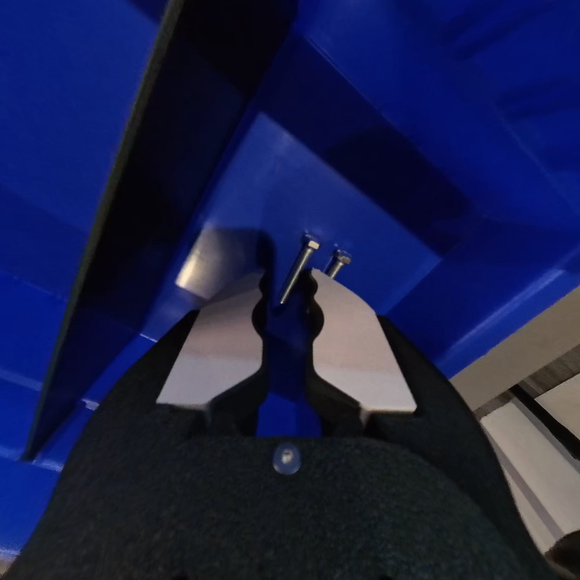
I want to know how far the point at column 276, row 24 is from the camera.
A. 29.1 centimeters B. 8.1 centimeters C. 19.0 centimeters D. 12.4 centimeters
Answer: B
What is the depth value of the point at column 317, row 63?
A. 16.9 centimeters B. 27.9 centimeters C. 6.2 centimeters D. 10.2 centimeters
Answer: D
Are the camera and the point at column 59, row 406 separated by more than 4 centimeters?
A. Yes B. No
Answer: A
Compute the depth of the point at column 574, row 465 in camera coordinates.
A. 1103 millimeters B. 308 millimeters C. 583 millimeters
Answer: A
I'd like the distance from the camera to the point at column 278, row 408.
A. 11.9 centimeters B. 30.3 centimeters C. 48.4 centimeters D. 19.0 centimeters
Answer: D
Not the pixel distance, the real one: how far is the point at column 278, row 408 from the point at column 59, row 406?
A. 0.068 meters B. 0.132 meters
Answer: B
